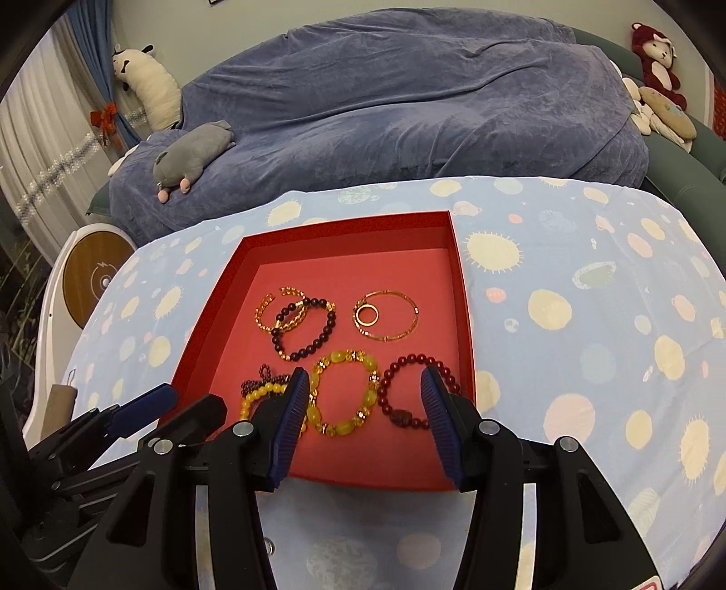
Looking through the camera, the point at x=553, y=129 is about 24.1in away.
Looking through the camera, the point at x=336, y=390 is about 8.8in away.
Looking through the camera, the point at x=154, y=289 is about 15.7in away.
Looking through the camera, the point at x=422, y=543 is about 5.3in away.
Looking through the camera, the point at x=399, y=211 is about 14.3in away.
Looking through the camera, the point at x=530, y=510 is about 5.1in away.
